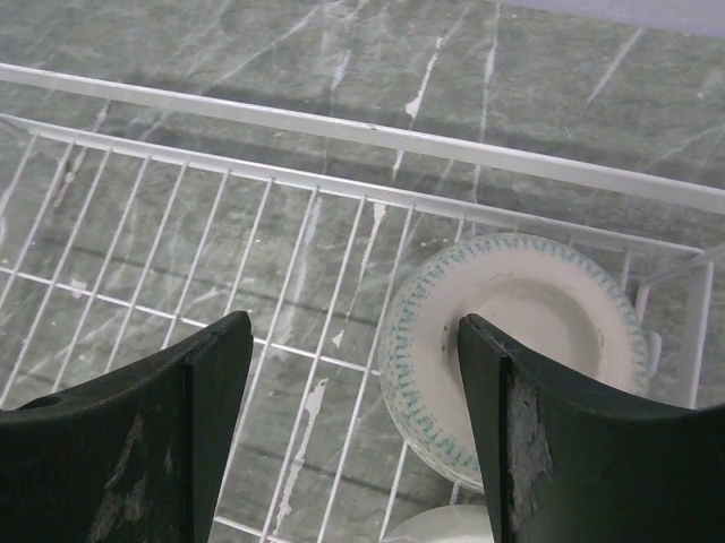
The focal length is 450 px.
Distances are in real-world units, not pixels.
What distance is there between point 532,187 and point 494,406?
0.192 meters

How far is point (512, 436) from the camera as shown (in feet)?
0.312

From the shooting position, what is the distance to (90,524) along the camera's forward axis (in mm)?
69

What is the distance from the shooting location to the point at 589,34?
0.936 ft

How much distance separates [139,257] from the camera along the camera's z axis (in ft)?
0.961

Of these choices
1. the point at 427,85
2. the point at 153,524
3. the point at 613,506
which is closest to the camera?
the point at 613,506

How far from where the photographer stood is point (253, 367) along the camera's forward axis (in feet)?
0.871

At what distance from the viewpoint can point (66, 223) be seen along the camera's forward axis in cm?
30.7

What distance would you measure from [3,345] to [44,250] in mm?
67

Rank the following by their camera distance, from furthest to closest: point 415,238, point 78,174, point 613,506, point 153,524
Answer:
1. point 78,174
2. point 415,238
3. point 153,524
4. point 613,506

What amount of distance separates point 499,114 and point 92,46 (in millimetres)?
311

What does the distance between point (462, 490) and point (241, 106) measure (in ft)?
0.709

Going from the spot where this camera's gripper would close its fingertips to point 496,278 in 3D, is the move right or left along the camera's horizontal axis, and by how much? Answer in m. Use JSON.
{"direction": "right", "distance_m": 0.048}

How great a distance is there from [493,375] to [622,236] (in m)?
0.135

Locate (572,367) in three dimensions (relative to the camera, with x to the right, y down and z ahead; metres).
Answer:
(0.067, 0.033, 0.147)

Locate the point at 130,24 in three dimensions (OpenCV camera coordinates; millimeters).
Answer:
(-185, -189, 340)

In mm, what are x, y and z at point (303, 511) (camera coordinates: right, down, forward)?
(-37, 134, 243)

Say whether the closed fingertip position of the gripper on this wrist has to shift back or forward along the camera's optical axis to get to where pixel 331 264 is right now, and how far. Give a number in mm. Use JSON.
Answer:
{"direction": "forward", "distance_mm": 124}

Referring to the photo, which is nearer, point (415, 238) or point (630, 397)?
point (630, 397)

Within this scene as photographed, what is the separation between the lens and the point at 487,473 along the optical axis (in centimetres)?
11.5

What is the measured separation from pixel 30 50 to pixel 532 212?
40.0cm

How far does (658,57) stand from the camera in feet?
0.904

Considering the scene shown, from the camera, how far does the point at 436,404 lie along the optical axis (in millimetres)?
155

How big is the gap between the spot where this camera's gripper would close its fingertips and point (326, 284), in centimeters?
12.4

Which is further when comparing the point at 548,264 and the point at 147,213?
the point at 147,213

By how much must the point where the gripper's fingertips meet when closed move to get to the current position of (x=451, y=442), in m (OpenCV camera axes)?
(0.031, 0.044, 0.004)
